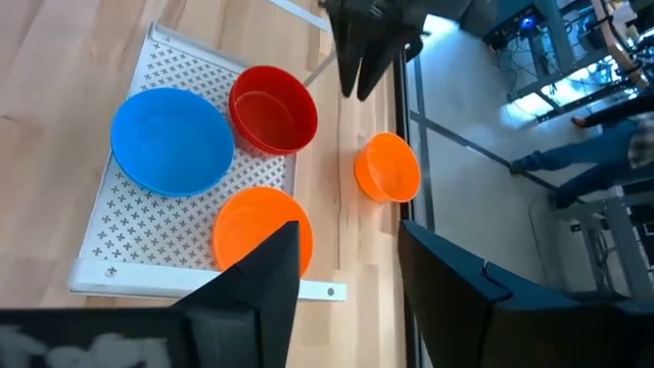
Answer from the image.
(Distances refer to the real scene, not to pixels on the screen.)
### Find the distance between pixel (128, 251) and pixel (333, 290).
I get 21.1 cm.

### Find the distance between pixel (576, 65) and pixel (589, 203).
I get 124.1 cm.

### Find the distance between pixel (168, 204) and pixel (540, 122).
I get 400.6 cm.

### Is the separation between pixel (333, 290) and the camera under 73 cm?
yep

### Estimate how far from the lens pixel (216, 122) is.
Depth: 38.5 cm.

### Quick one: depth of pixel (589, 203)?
I'd say 260.1 cm.

